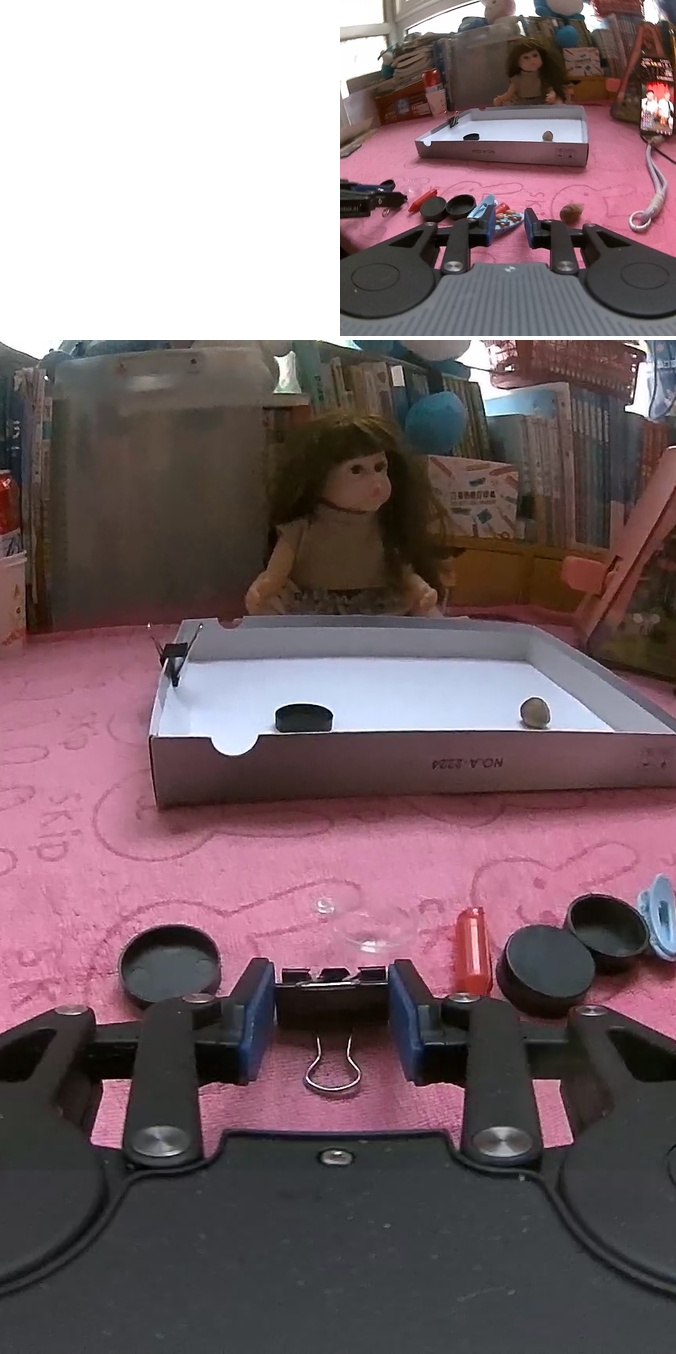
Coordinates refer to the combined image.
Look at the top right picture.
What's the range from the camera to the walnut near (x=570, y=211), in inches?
6.6 in.

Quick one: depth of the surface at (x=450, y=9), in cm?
68.6 cm from the camera.

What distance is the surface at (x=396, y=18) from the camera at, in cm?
Its depth is about 72.0 cm.

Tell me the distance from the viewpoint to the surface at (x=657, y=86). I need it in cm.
The depth is 27.3 cm.

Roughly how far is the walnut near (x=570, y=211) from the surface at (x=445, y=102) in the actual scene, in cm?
About 64.6 cm, straight-line.

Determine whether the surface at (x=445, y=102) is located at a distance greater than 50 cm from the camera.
Yes

